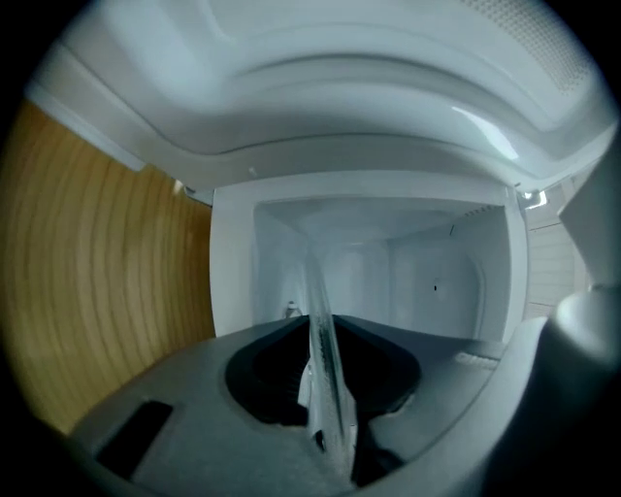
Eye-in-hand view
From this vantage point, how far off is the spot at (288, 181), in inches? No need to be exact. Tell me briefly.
Along the camera's viewing axis, the spot at (288, 181) is 3 in out.
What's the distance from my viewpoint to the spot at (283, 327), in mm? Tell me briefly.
Seen from the camera, the spot at (283, 327) lies at a depth of 78 mm.
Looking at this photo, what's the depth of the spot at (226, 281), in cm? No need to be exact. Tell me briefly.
The range from the camera to the spot at (226, 281) is 7 cm.
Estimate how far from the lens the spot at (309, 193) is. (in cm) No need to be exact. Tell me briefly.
The spot at (309, 193) has a depth from the camera of 7 cm.
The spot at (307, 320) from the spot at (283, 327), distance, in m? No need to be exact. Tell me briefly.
Going straight from the spot at (307, 320) to the spot at (283, 327) covers 0.02 m.
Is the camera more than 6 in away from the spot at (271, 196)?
No.
